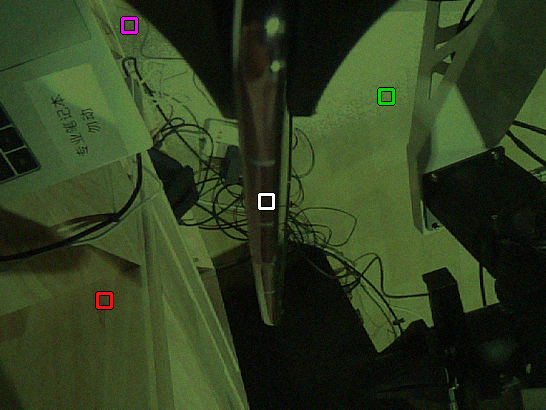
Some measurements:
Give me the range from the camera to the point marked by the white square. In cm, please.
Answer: 12.1
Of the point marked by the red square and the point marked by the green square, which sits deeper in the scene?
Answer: point marked by the green square
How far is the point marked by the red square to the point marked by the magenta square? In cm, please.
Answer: 80.5
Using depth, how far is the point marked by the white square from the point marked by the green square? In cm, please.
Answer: 130.4
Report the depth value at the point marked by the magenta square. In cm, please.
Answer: 110.7
